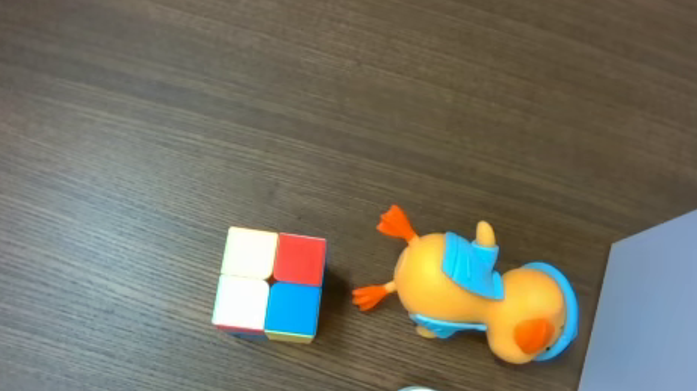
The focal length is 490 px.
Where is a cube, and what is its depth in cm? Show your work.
Pixel: (294, 298)
Endpoints: (288, 340), (296, 283)
Apparent size = sqrt((296 - 288)**2 + (340 - 283)**2) = 58 px
True size ~ 2.7 cm
Depth = focal length * true size / apparent size = 490 * 2.7 / 58 = 22.8 cm
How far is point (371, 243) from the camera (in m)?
0.303
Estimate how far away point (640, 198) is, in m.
0.333
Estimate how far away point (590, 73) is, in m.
0.355
